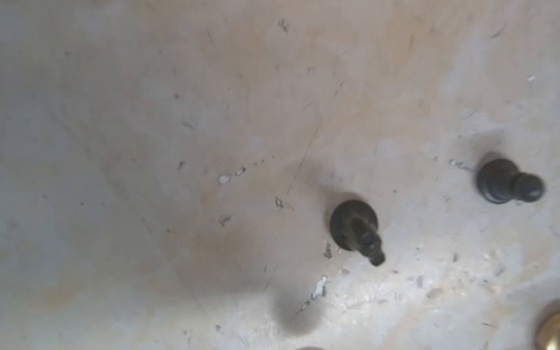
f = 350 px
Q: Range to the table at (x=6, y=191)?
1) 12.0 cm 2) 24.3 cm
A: 1
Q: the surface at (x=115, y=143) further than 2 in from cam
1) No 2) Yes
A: 2
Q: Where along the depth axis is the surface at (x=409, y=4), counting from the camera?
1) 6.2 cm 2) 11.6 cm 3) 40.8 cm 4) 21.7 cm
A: 2
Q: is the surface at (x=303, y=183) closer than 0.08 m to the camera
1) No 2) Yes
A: 1
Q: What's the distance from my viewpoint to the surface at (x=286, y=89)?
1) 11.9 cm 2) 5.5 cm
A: 1
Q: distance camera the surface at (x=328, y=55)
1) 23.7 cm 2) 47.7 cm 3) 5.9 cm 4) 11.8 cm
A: 4
